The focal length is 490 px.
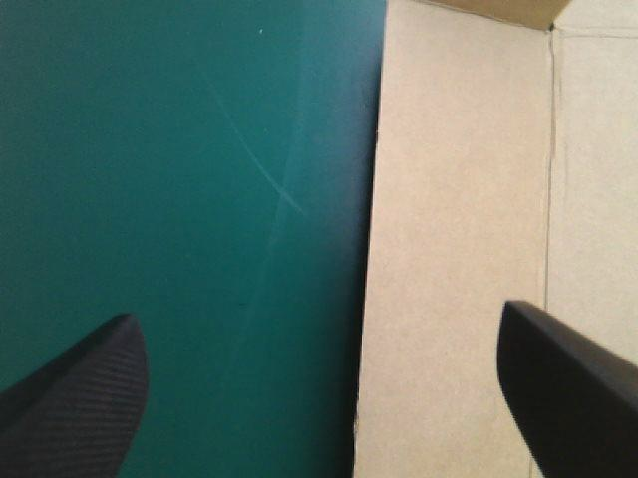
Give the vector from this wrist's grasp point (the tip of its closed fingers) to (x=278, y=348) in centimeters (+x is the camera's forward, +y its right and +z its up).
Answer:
(15.0, -2.2, -4.2)

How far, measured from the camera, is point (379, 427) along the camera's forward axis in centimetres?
22.6

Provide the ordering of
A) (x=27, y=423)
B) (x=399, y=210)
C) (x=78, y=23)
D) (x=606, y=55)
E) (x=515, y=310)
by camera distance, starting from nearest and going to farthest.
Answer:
(x=27, y=423) → (x=515, y=310) → (x=399, y=210) → (x=606, y=55) → (x=78, y=23)

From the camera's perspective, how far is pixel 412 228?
0.786 feet

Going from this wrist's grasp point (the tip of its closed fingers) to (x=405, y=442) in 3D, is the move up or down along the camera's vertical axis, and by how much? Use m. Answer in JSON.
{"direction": "down", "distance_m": 0.075}

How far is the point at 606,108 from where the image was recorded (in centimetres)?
26.4

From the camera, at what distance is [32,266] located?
28.6cm

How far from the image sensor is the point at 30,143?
294 mm

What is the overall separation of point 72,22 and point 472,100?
0.24 metres

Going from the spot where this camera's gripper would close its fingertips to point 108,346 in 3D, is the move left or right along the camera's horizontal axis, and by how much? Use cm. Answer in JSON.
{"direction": "left", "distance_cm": 4.3}

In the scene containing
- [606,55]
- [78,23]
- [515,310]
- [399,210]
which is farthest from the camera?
[78,23]

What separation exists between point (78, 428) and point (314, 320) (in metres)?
0.18

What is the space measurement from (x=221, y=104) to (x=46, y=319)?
0.16 m

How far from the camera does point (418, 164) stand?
24.3 cm

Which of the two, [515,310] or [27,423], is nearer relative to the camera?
[27,423]

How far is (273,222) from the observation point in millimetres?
276

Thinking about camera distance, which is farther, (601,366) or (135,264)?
(135,264)

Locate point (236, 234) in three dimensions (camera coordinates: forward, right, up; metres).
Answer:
(0.278, -0.044, -0.011)

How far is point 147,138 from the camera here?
28.8 cm

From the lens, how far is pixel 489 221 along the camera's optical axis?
0.842ft

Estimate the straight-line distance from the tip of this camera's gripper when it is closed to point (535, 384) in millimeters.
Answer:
47

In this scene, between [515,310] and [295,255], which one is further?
[295,255]

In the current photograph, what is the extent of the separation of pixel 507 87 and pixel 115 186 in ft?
0.74

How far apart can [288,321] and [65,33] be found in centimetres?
21.9

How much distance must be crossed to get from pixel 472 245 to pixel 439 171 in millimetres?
42

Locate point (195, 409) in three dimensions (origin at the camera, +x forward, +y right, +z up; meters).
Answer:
(0.270, -0.065, -0.106)

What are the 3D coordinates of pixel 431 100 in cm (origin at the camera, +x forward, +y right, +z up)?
(24.7, 5.8, 5.7)
